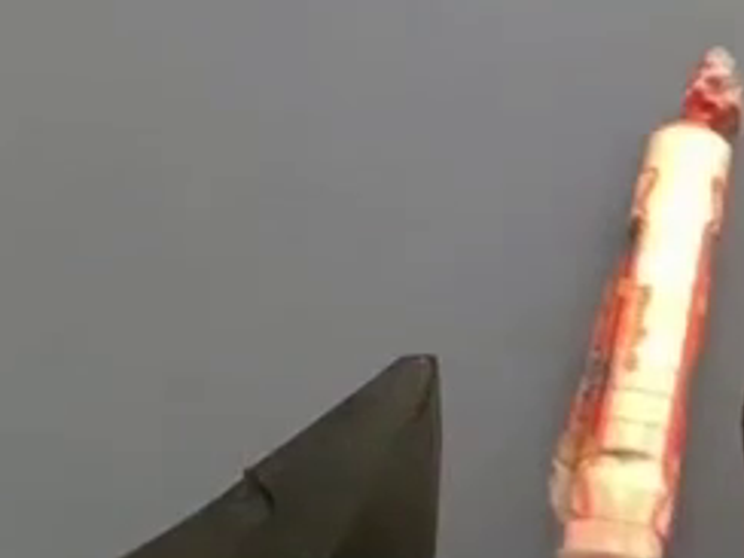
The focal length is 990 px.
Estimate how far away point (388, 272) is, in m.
0.148
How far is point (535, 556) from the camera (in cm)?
13.0
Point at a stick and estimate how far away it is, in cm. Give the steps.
Pixel: (629, 358)
Edges: (579, 378), (687, 397)
Apparent span = sqrt((687 - 579)**2 + (397 - 378)**2) = 110 px
True span ~ 1.5 cm
Depth = focal length * true span / apparent span = 990 * 1.5 / 110 = 13.5 cm
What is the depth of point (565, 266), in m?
0.148
